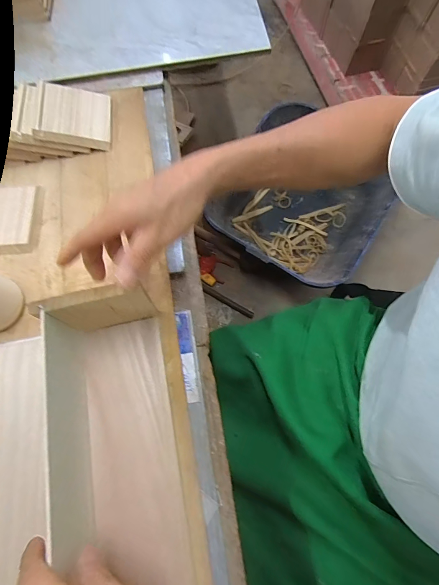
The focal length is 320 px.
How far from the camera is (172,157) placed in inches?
17.78

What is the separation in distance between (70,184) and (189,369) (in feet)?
0.965

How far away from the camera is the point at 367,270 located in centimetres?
116.9

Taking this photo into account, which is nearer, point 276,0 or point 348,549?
point 348,549

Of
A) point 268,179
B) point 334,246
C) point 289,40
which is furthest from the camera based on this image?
point 289,40

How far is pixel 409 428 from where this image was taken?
23.0 cm

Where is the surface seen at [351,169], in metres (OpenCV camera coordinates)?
(0.131, -0.121, 0.314)

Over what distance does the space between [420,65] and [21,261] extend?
4.545ft

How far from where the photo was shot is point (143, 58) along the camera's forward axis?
0.488m

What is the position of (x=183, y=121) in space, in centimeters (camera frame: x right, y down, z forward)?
(-15.4, -73.6, 136.9)

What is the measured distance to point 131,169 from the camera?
0.433m

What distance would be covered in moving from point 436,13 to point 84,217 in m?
1.286

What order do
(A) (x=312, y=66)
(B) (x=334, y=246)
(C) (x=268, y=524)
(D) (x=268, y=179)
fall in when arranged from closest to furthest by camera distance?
1. (D) (x=268, y=179)
2. (C) (x=268, y=524)
3. (B) (x=334, y=246)
4. (A) (x=312, y=66)

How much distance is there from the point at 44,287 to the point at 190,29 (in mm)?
453

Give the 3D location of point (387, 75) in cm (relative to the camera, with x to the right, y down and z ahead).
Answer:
(64.5, -83.1, 122.1)

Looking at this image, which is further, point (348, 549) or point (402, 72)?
point (402, 72)

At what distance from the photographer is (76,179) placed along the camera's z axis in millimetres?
430

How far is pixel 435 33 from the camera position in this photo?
1012 mm

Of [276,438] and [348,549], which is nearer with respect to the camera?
[348,549]

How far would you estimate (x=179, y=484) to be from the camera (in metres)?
0.308

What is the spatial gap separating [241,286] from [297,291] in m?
0.196

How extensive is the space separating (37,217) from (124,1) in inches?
16.25

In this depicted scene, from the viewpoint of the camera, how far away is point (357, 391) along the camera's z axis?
361 mm
